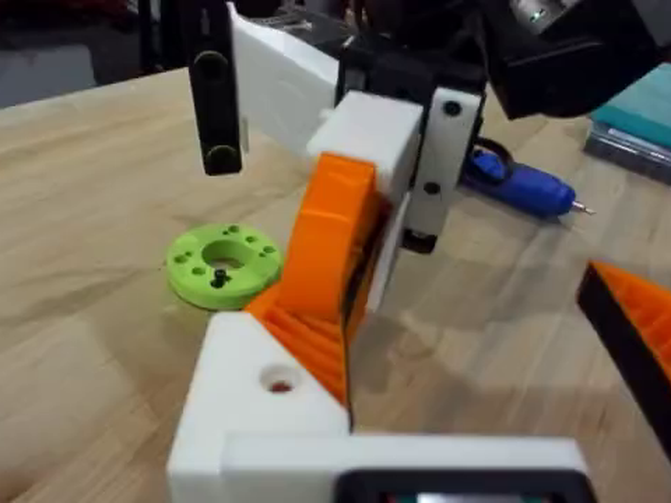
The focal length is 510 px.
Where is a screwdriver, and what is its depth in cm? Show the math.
Pixel: (544, 201)
Edges: (519, 210), (539, 170)
Apparent size = √((539 − 519)² + (210 − 170)²) = 45 px
Physical size ≈ 4.8 cm
Depth = focal length × physical size / apparent size = 510 × 4.8 / 45 = 54.4 cm
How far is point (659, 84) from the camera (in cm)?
72.4
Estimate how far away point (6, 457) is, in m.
0.27
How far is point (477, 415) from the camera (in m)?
0.35
